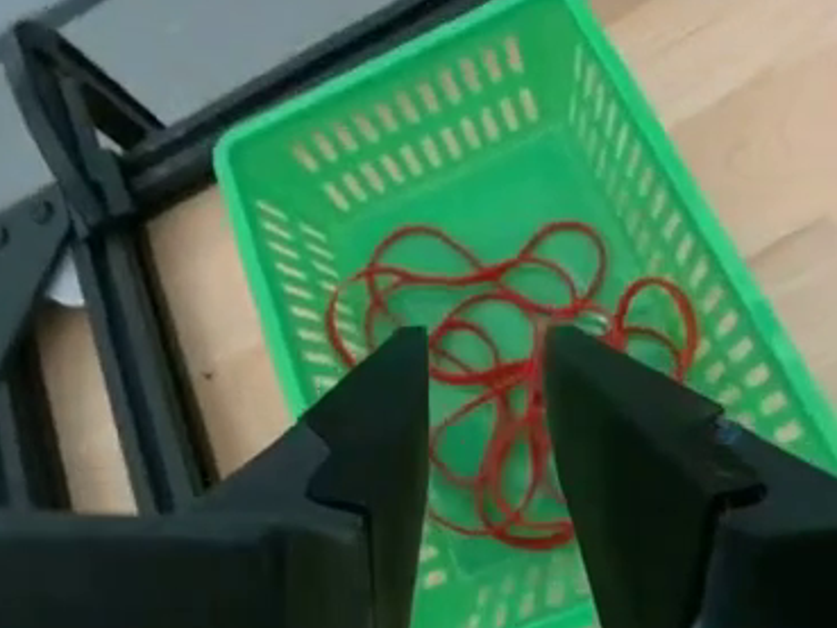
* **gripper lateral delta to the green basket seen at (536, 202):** Right 0.03 m.
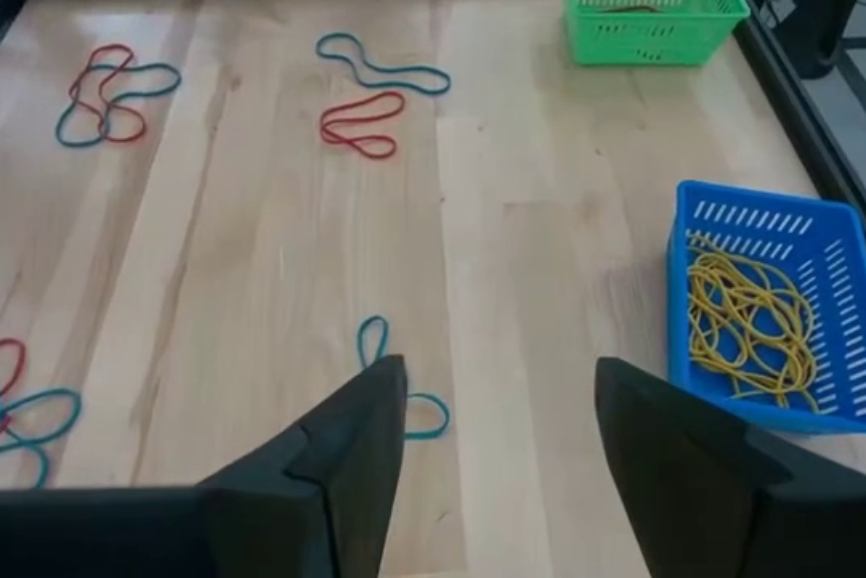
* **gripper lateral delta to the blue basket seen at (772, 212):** Right 0.20 m.
